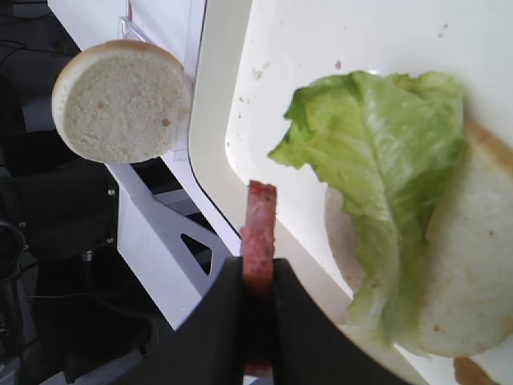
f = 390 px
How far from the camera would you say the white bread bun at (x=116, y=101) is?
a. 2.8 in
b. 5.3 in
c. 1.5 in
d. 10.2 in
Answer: d.
